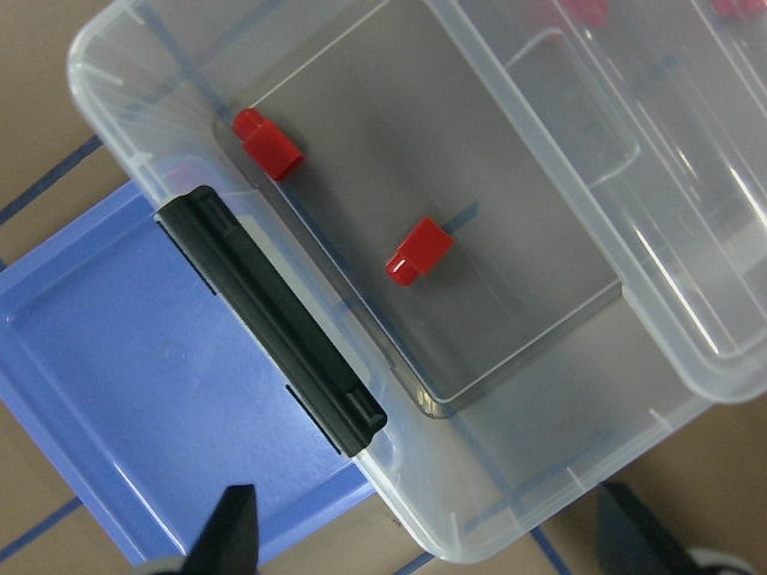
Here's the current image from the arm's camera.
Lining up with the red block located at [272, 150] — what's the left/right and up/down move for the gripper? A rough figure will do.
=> Left: 10 centimeters, up: 14 centimeters
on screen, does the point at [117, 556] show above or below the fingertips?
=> Below
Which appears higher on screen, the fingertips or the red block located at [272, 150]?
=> The red block located at [272, 150]
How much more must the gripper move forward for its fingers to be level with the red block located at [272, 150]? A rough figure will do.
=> 29 centimeters
